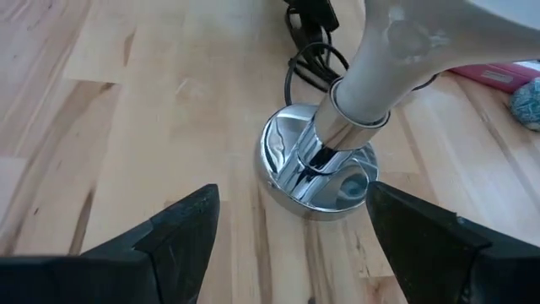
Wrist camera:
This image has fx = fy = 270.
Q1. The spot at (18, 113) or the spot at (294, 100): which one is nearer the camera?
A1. the spot at (18, 113)

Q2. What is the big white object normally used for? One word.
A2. Lighting

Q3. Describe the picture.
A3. A white lightbulb sits in a shiny chrome socket with a round base on a wooden surface, with a black cord behind it and black gripper fingers in the foreground.

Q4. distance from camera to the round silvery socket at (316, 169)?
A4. 0.194 m

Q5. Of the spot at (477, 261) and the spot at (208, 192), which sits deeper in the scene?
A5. the spot at (208, 192)

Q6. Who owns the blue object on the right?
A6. Can't tell from the photo.

